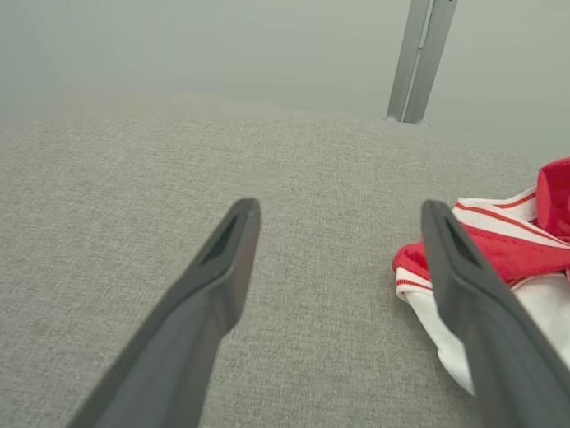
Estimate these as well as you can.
The point at <162, 186> has a depth from the camera of 12.1 inches.
The estimated depth of the point at <544, 31> from the camera is 25.3 inches.
Relative to the camera, the point at <399, 68> sits at a depth of 28.5 inches.
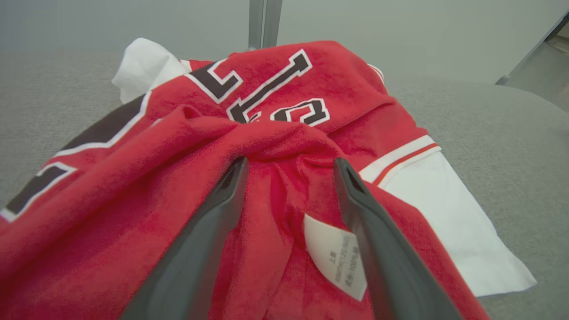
The point at <504, 126> has a depth from the camera of 10.7 inches.
The estimated depth of the garment at <276, 84> from the camera is 5.3 inches.
Relative to the camera, the point at <475, 130> sits at a depth of 9.9 inches.
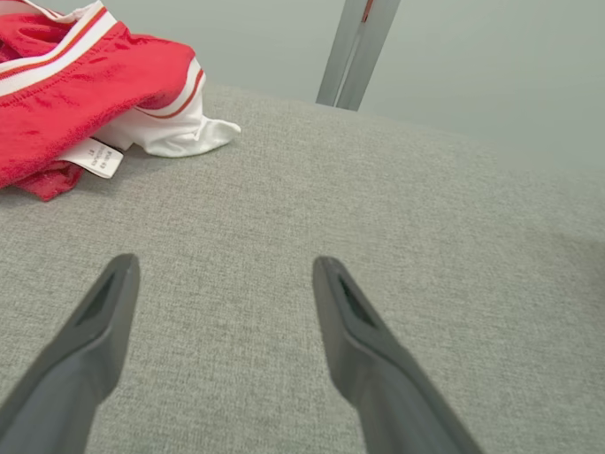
The jersey at <3, 76> has a depth from the camera of 8.0 inches.
The estimated depth of the point at <296, 276> from the camera is 8.6 inches.
Relative to the camera, the point at <42, 436> sits at a depth of 2.2 inches.
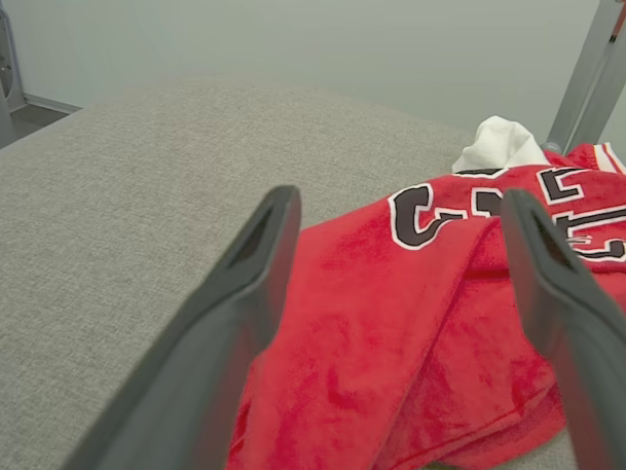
The point at <381, 436> has a depth from the camera of 6.7 inches.
The estimated depth of the garment at <395, 318> from the camera is 8.0 inches.
Relative to the camera, the point at <509, 362> sits at a depth of 7.7 inches.
